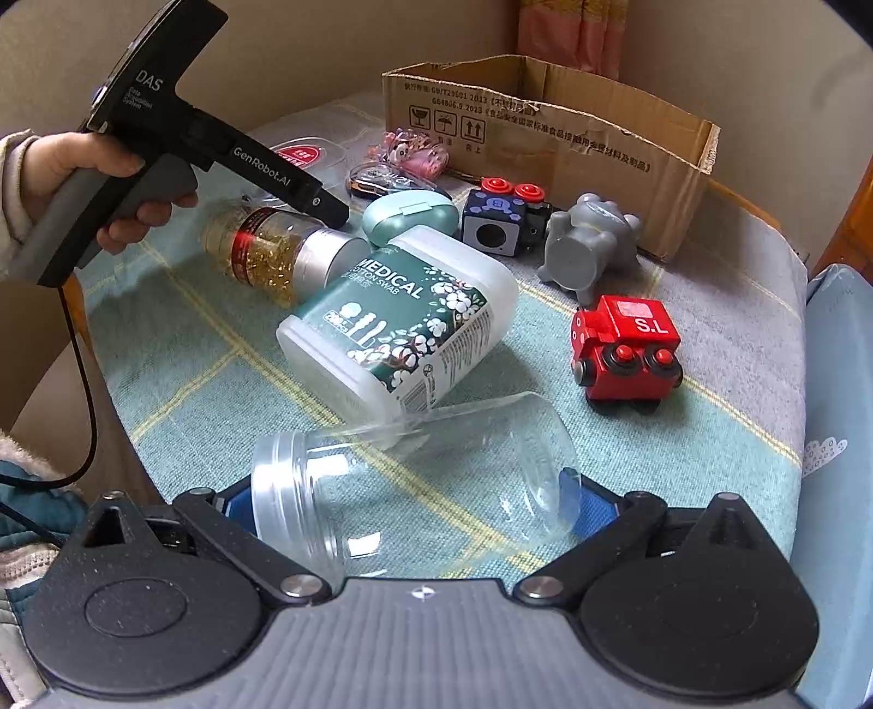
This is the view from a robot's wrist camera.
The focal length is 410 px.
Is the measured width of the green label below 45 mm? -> No
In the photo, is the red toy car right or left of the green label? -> Right
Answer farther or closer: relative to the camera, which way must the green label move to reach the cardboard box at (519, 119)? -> Farther
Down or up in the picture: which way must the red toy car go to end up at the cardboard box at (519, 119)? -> Up
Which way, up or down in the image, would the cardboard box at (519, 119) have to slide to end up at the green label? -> Down
